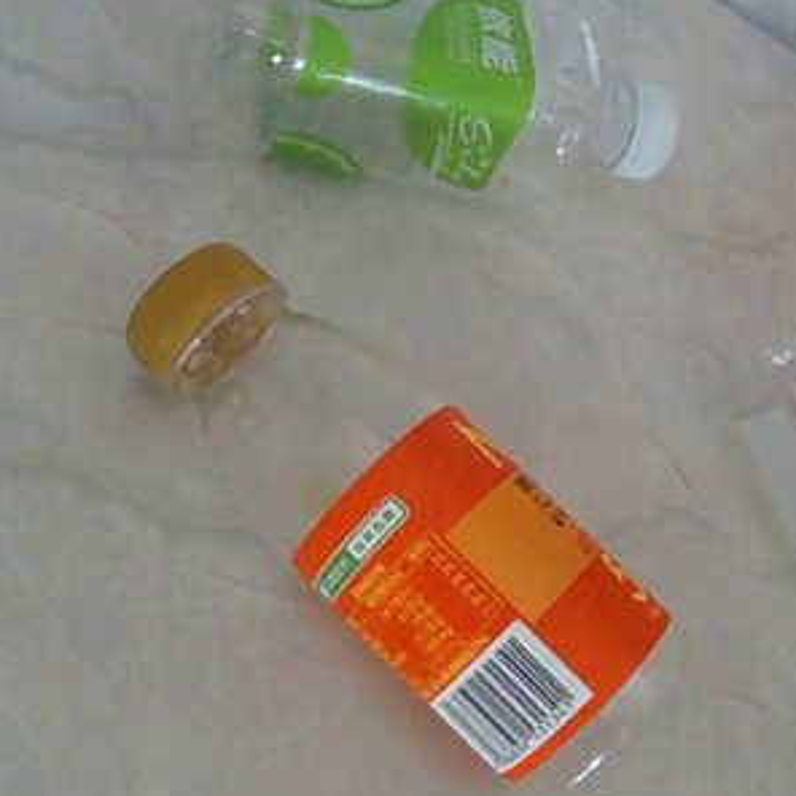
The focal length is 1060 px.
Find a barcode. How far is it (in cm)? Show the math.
Location: (509, 703)
Edge pixels: (475, 662), (548, 735)
Apparent size = sqrt((548 - 475)**2 + (735 - 662)**2) = 103 px
True size ~ 2.3 cm
Depth = focal length * true size / apparent size = 1060 * 2.3 / 103 = 23.7 cm
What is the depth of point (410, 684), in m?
0.26
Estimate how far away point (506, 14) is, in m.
0.33
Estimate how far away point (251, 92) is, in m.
0.34
